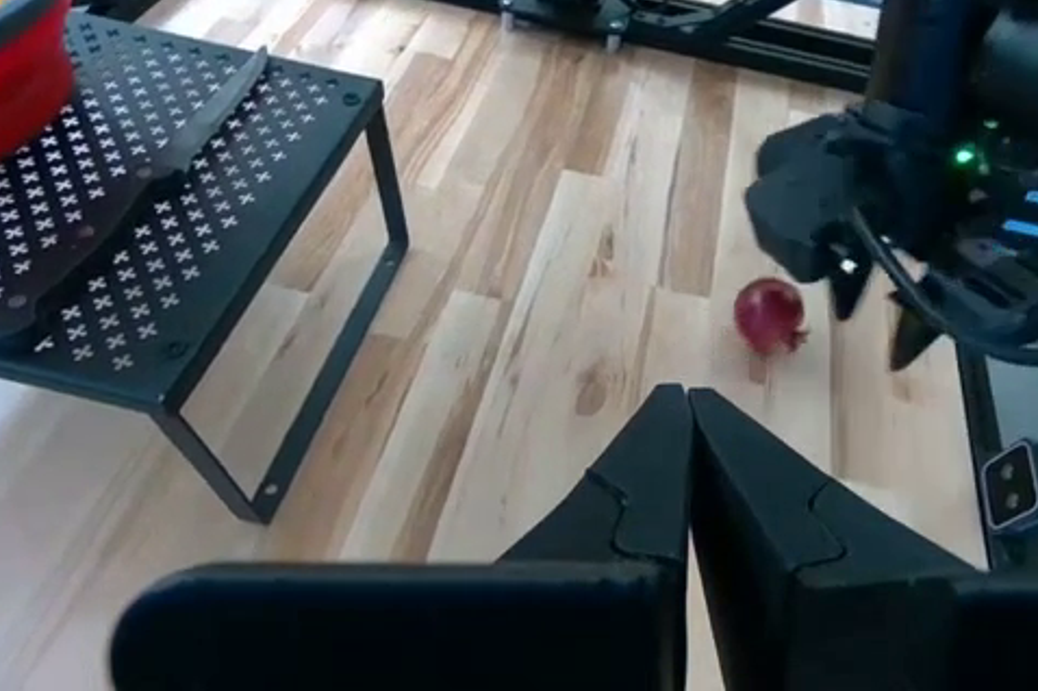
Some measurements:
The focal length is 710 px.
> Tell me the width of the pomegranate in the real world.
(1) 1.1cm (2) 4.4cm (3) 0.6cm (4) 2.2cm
2
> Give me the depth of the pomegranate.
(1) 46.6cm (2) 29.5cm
1
